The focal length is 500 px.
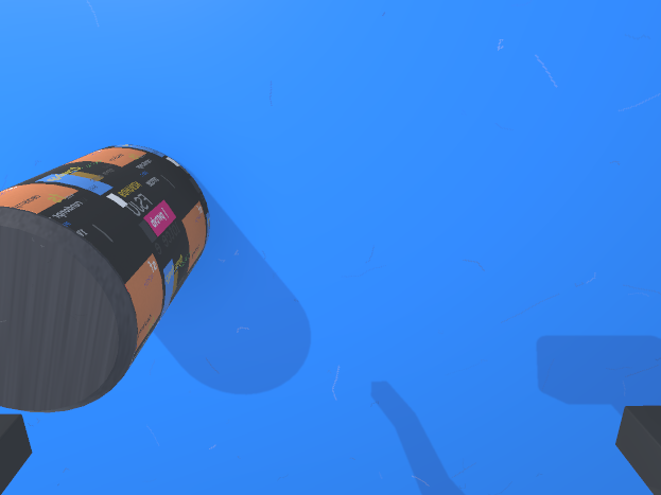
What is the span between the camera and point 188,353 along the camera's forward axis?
28.6 cm

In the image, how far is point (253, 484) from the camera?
323 millimetres

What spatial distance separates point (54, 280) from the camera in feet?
0.483

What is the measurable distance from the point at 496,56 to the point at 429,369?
17.1 cm

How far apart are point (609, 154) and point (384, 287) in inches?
5.08

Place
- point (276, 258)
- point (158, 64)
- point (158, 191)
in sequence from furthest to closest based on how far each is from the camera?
point (276, 258), point (158, 64), point (158, 191)

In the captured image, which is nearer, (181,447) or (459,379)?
(459,379)

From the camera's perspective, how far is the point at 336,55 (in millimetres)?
227

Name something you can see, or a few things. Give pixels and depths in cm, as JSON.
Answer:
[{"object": "can", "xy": [86, 272], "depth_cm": 14.6}]

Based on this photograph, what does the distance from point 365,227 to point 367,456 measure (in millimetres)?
154

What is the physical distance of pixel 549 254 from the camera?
0.262 meters

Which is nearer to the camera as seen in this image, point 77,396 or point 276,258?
point 77,396

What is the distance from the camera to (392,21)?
22.1cm

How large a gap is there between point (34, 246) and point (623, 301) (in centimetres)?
27.9

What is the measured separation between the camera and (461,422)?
0.996ft

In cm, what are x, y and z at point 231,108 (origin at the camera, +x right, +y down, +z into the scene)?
(-4.7, -6.6, 23.5)

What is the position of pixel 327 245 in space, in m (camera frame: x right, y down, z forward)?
(-0.002, -0.001, 0.261)

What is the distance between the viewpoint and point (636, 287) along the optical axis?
26.9cm
